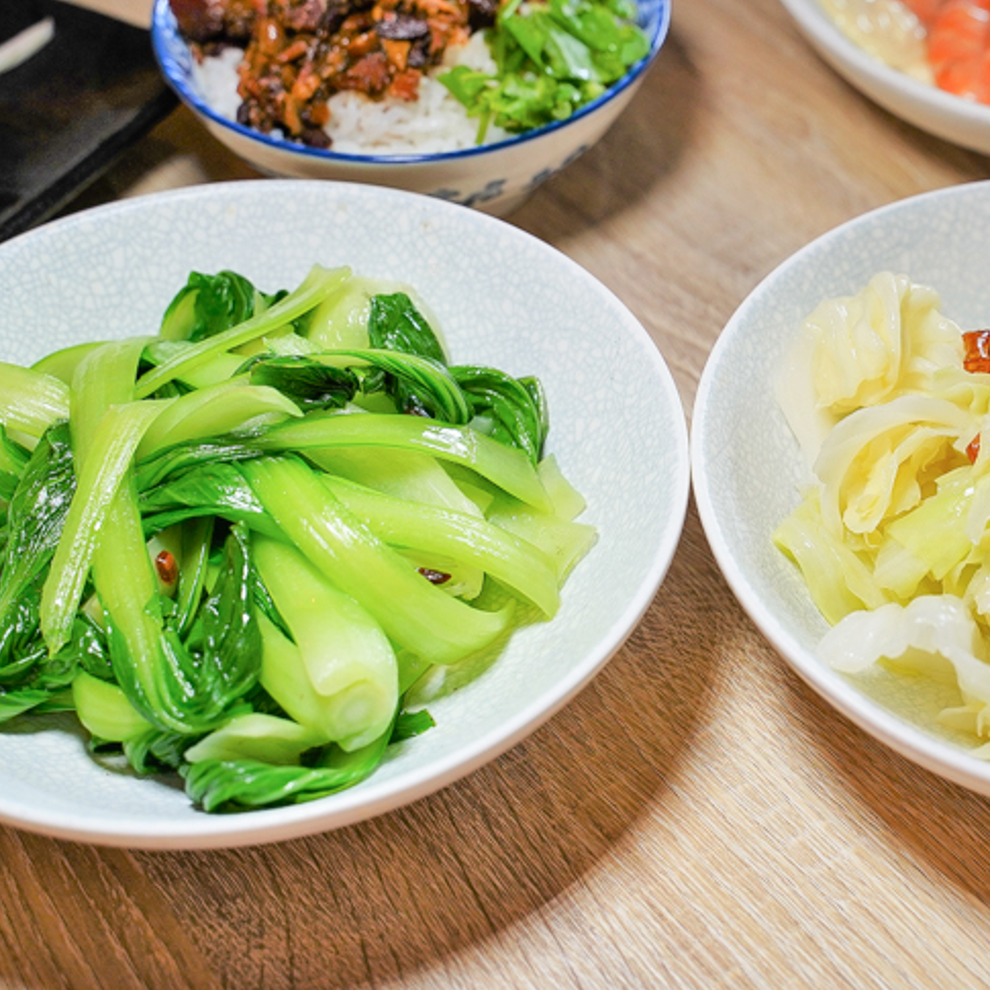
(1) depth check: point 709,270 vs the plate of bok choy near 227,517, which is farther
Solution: Point 709,270.
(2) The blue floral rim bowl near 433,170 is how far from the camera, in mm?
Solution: ~453 millimeters.
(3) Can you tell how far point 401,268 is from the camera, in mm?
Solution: ~434 millimeters.
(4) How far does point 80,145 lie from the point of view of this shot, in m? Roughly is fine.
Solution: ~0.49 meters.
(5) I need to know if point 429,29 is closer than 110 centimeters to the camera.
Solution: Yes.
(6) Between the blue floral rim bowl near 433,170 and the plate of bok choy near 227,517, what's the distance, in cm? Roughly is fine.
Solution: ~13 centimeters.
